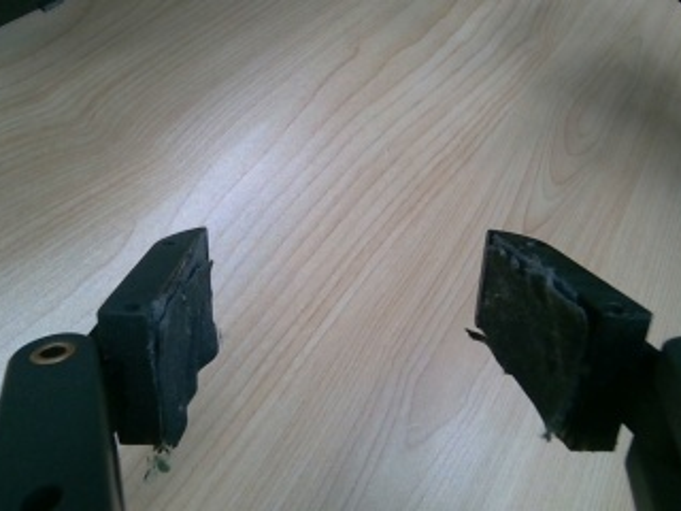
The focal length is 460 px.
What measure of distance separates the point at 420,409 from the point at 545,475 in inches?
2.42

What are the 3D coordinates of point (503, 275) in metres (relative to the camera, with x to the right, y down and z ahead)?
(0.032, 0.004, 0.096)

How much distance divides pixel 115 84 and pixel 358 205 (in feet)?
0.37

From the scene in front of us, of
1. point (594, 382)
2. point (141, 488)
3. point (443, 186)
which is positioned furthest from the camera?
point (443, 186)

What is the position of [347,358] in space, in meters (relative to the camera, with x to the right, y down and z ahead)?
(0.002, 0.040, 0.178)

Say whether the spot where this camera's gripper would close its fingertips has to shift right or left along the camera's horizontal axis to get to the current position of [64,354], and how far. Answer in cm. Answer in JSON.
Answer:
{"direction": "left", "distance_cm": 3.9}

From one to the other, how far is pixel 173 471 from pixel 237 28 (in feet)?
0.63

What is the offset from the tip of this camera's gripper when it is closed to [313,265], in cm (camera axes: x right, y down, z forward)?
(-1.1, 0.2, 7.5)

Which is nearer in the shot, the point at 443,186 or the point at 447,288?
the point at 447,288

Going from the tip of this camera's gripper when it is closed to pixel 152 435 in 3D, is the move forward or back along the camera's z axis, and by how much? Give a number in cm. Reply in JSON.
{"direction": "back", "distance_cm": 4.3}

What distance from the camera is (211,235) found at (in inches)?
6.85

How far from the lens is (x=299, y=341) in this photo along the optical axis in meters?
0.17

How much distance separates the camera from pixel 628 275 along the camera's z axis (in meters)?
0.26

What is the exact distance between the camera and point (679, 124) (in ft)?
1.15

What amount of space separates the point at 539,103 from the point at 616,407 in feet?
0.85

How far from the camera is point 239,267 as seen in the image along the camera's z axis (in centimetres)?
17.4

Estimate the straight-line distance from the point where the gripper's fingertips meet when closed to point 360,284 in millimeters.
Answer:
82

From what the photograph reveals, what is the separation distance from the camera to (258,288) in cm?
17.4

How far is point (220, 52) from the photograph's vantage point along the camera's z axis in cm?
20.9

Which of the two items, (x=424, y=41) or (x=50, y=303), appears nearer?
(x=50, y=303)

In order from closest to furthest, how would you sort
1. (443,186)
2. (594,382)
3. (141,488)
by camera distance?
(594,382)
(141,488)
(443,186)

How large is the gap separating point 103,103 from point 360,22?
0.15 m

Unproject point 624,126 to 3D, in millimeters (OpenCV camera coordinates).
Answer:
(186, -85, 320)

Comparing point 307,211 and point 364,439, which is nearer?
point 364,439

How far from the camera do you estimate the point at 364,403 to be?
17.4 cm

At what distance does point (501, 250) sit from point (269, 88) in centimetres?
15.3

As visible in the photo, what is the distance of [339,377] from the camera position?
0.571 ft
